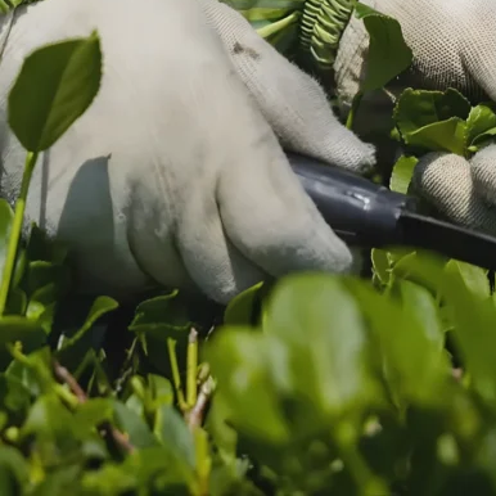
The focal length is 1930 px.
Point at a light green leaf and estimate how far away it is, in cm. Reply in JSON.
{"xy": [328, 346], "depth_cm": 62.2}
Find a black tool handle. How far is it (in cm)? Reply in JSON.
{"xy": [402, 221], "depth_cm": 75.1}
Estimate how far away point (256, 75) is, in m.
0.792
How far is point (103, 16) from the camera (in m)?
0.768
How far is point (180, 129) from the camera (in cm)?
74.6
